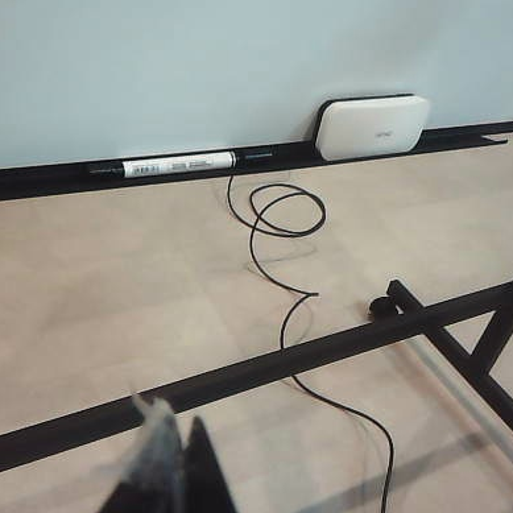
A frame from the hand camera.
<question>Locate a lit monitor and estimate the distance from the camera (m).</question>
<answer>Can't see any lit monitor.</answer>
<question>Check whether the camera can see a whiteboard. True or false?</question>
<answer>True.</answer>
